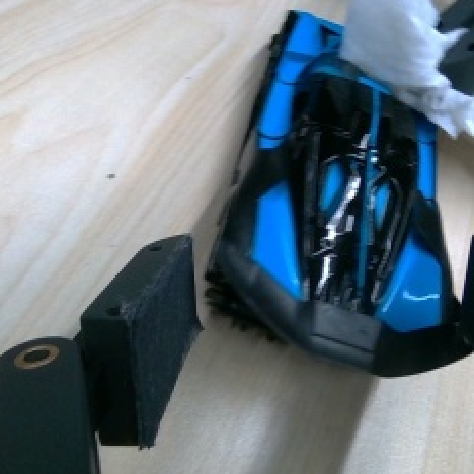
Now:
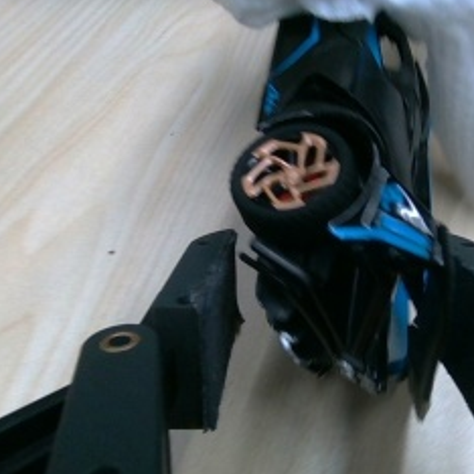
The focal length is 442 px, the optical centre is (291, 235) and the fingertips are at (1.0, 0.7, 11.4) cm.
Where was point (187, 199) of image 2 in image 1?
[196, 146]
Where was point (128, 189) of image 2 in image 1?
[137, 118]
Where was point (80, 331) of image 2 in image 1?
[66, 247]
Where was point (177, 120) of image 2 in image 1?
[195, 66]
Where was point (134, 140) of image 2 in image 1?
[149, 71]
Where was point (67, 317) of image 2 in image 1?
[54, 229]
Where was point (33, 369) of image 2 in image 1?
[9, 274]
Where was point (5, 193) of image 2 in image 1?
out of view
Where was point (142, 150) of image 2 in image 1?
[156, 84]
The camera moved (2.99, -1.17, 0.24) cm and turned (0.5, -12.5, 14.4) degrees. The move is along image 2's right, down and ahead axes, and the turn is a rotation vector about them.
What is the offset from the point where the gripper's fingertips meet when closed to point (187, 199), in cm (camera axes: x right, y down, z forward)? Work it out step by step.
In image 1: (196, 146)
Lens distortion: small
With the camera's turn undone = (196, 146) rotated by (-0.5, 12.5, -14.4) degrees = (275, 166)
Disparity in x = 275 − 187 = 88 px
Pixels from centre = 275 − 291 = -16 px
Depth = (focal length × move right − pixels from centre × move ahead) ÷ disparity = (442 × 2.99 − (-16) × 0.24) ÷ 88 = (1321.58 − (-3.84)) ÷ 88 = 1325.42 ÷ 88 = 15.1 cm
Right of the camera = (x − centre x) × depth ÷ focal length = (187 − 291) × 15.1 ÷ 442 = -3.6 cm
Down from the camera = (y − centre y) × depth ÷ focal length = (199 − 235) × 15.1 ÷ 442 = -1.2 cm
From the fingertips = (right, down, depth) − fingertips = (-3.6, -1.2, 15.1) − (1.0, 0.7, 11.4) = (-4.6, -1.9, 3.7) cm
Between the fingers? no
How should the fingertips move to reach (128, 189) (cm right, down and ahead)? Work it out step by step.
In image 1: (137, 118)
Lens distortion: small
With the camera's turn undone = (137, 118) rotated by (-0.5, 12.5, -14.4) degrees = (216, 156)
Disparity in x = 216 − 128 = 88 px
Pixels from centre = 216 − 291 = -75 px
Depth = (focal length × move right − pixels from centre × move ahead) ÷ disparity = (442 × 2.99 − (-75) × 0.24) ÷ 88 = (1321.58 − (-18)) ÷ 88 = 1339.58 ÷ 88 = 15.2 cm
Right of the camera = (x − centre x) × depth ÷ focal length = (128 − 291) × 15.2 ÷ 442 = -5.6 cm
Down from the camera = (y − centre y) × depth ÷ focal length = (189 − 235) × 15.2 ÷ 442 = -1.6 cm
From the fingertips = (right, down, depth) − fingertips = (-5.6, -1.6, 15.2) − (1.0, 0.7, 11.4) = (-6.6, -2.3, 3.8) cm
Between the fingers? no
